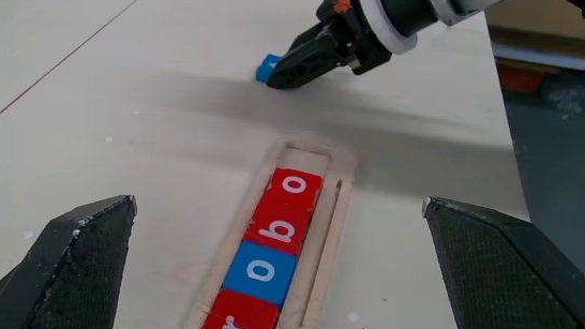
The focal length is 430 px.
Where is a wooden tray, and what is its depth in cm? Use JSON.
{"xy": [323, 275], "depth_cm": 21.9}
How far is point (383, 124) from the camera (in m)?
0.32
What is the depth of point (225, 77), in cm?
35.3
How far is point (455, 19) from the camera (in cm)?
26.4
